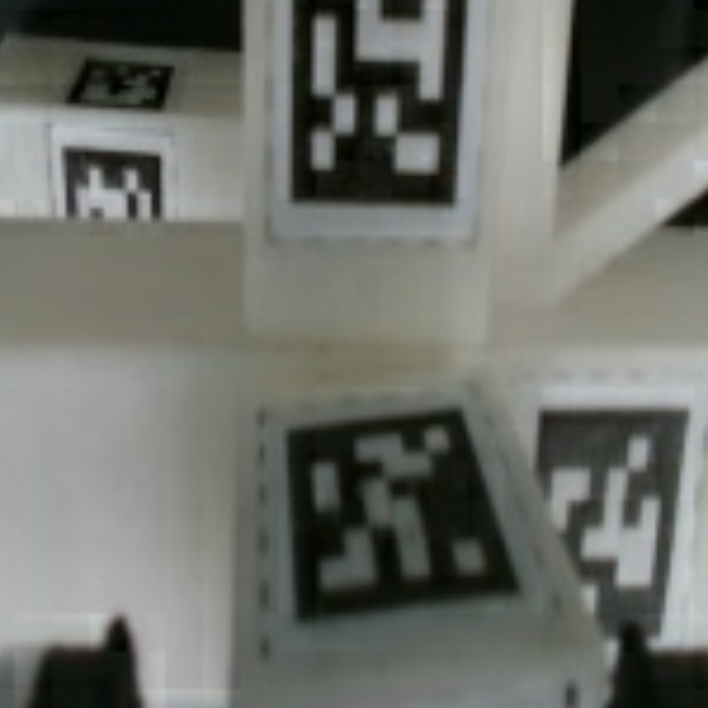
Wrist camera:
- Quick one: depth of the point at (663,346)? Reply in plain English.
- It's roughly 9.8 cm from the lens.
- Depth check: is the point at (35,313) in front of the point at (295,696) from the camera's point of view?
- No
- How far does the point at (346,337) lie from the point of view of this shot? Reply in plain English.
- It's 9.3 cm away.
- how about the point at (446,464), is it farther than 3.3 cm from the camera
- Yes
